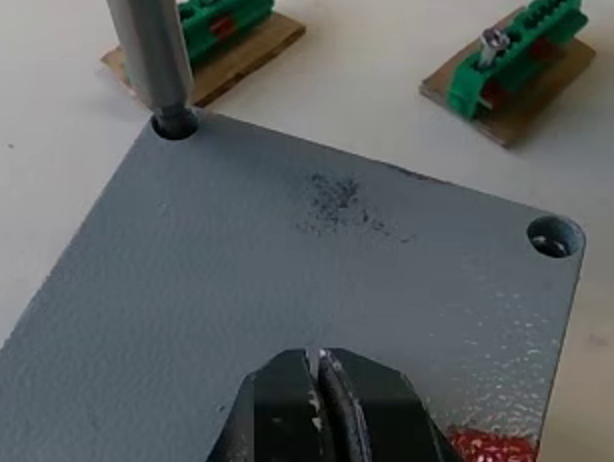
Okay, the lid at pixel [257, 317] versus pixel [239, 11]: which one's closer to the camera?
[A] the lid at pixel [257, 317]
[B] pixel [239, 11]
A
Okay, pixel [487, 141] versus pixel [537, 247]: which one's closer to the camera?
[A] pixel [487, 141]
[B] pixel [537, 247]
B
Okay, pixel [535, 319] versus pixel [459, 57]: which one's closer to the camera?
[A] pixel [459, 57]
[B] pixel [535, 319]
B
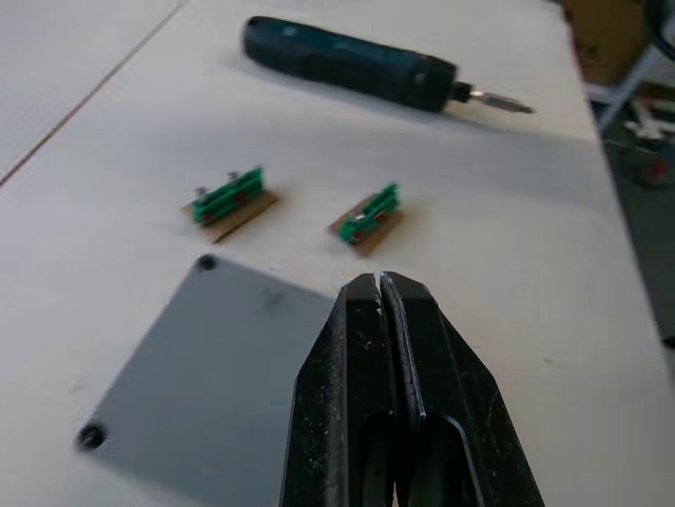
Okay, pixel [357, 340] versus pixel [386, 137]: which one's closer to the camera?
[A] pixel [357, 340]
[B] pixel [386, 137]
A
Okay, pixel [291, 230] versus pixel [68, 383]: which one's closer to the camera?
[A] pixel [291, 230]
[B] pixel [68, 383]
B
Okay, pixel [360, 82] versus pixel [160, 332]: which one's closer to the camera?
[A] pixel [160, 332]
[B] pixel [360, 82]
A
